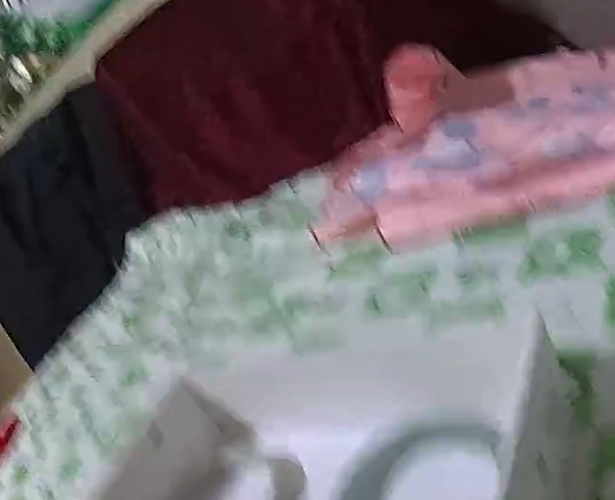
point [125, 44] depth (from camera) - 69.1 cm
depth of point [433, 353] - 19.6 cm
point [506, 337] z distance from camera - 17.8 cm
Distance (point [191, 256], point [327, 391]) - 42.5 cm
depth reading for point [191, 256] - 63.0 cm
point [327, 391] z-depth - 23.1 cm
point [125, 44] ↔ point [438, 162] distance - 47.7 cm
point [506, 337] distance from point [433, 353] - 2.8 cm
